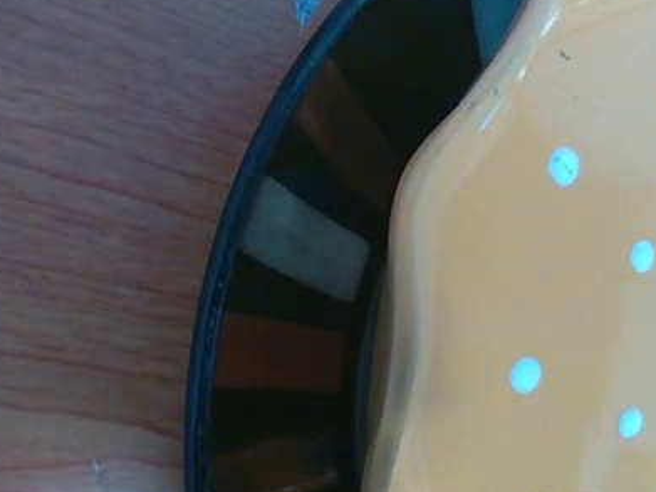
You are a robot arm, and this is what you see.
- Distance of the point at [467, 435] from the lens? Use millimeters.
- 122 millimeters
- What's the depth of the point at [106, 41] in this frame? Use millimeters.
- 117 millimeters
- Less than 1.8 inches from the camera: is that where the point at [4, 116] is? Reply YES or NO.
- NO
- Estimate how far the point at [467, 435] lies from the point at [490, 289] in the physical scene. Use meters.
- 0.029 meters
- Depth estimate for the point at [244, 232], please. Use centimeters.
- 9.4 centimeters
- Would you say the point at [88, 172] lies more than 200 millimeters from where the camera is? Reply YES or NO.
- NO
